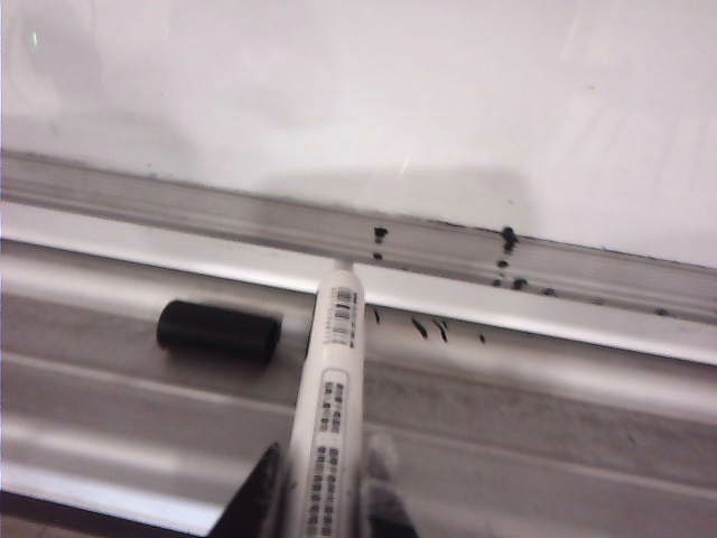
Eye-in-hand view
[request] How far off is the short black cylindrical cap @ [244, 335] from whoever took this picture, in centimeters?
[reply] 14.6 centimeters
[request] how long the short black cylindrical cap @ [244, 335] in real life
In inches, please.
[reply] 1.3 inches
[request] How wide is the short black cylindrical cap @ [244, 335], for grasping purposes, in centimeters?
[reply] 1.2 centimeters
